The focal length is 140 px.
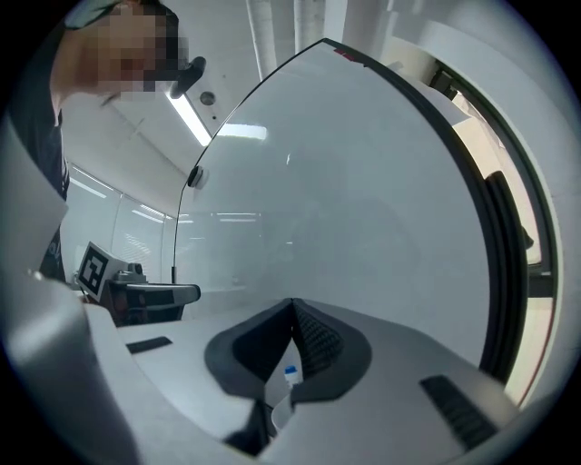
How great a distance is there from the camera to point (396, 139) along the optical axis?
0.348 feet

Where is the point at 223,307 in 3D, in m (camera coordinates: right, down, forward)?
(-0.153, 0.169, 0.262)

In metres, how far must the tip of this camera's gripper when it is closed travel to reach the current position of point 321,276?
0.05

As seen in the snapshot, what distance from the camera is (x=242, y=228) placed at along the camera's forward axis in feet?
0.80

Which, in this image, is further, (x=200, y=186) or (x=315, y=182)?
(x=200, y=186)

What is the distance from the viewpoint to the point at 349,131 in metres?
0.14

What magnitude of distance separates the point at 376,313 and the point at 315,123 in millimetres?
252

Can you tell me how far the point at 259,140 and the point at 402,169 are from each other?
0.892 feet

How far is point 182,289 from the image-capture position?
0.496 ft

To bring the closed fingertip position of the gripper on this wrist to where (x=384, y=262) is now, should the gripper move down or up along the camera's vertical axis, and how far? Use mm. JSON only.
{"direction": "up", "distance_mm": 26}

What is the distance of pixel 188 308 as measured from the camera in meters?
0.46

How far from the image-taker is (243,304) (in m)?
0.22

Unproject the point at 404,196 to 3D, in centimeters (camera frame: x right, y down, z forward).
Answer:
(10.1, -3.1, 10.1)

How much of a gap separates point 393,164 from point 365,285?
4.73 inches

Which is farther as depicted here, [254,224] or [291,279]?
[254,224]

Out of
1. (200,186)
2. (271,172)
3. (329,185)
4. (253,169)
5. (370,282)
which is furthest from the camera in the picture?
(200,186)

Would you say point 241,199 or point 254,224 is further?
point 241,199

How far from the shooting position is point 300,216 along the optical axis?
16.8cm

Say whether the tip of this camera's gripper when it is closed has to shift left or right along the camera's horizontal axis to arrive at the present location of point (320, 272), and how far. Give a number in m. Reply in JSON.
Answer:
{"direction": "right", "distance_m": 0.037}

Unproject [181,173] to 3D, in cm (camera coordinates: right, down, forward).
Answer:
(-261.6, -137.0, 253.7)

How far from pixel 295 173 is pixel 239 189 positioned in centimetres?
14.8

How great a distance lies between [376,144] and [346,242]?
111mm

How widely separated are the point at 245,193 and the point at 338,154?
183mm

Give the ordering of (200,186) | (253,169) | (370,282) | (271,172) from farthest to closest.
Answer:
1. (200,186)
2. (253,169)
3. (271,172)
4. (370,282)

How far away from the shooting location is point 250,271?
8.50 inches

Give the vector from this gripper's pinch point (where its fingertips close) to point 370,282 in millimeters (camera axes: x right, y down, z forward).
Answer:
(79, -6, 5)

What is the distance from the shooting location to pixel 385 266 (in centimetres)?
10.6
